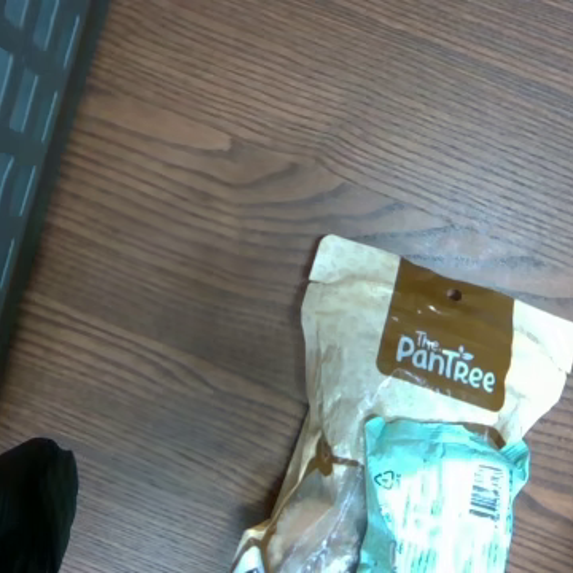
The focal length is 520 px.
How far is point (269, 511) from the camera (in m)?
0.295
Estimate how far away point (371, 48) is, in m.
0.285
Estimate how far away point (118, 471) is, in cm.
29.5
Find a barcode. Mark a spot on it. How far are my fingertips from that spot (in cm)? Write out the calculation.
Where the fingertips would meet: at (311, 470), depth ≈ 9.5 cm
Barcode: at (486, 492), depth ≈ 23.6 cm
Forward = object depth - fingertip depth = 23.6 - 9.5 = 14.1 cm
Right of the fingertips ≈ 7.9 cm
Down from the fingertips ≈ 6.0 cm
Distance = √(forward² + right² + down²) = √(14.1² + 7.9² + 6.0²) = 17.2 cm
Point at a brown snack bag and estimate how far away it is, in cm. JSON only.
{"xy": [430, 350], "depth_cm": 25.8}
